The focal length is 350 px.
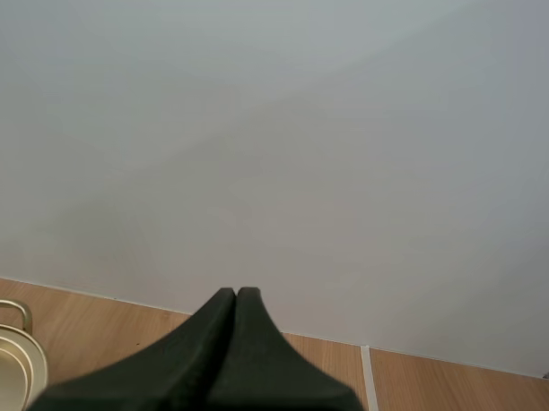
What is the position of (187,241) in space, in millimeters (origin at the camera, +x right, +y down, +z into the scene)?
(-104, 43, 414)

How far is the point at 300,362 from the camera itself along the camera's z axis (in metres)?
0.067

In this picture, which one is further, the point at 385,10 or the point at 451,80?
the point at 451,80

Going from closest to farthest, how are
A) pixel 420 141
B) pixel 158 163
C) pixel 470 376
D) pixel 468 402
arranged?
pixel 420 141
pixel 158 163
pixel 468 402
pixel 470 376

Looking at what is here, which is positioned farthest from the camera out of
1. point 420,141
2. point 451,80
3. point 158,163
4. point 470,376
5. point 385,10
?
point 470,376

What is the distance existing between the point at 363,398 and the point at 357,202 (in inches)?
9.57

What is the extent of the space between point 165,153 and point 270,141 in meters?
0.109

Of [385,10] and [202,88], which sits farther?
[202,88]

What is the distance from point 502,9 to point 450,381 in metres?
0.434

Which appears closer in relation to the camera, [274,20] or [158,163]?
[274,20]

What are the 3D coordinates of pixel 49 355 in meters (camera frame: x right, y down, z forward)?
(-0.258, 0.173, 0.397)

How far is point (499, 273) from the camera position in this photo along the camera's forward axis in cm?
39.5

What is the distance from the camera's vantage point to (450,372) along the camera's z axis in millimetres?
465

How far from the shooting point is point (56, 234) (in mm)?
428

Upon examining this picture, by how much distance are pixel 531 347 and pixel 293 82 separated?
0.466 metres

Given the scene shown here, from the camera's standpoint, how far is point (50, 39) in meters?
0.307

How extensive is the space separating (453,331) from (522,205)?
0.197 metres

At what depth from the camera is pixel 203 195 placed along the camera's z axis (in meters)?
0.378

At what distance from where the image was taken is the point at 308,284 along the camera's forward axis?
43.0 cm

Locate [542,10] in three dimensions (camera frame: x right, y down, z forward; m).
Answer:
(0.205, -0.150, 0.263)

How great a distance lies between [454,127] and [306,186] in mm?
149

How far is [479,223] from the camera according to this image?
36.3 centimetres

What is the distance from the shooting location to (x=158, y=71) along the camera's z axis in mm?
313
